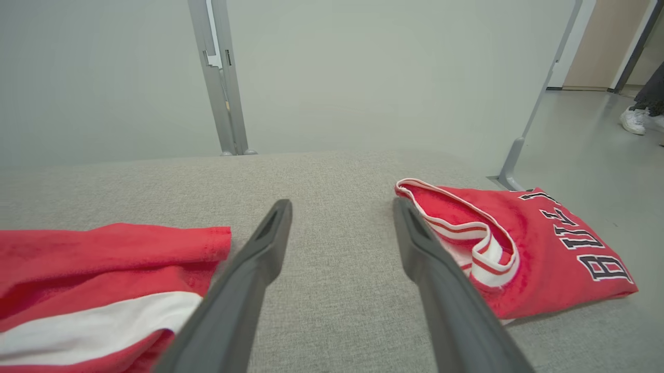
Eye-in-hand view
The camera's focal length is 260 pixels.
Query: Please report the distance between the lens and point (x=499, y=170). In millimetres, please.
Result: approximately 1009 mm
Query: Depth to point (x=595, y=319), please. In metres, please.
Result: approximately 0.207 m
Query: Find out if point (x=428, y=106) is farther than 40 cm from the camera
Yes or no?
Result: yes
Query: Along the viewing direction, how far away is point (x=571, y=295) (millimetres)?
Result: approximately 202 mm
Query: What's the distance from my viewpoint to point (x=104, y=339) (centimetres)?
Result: approximately 14.6 cm
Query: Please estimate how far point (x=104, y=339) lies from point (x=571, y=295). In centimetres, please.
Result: approximately 34.3 cm
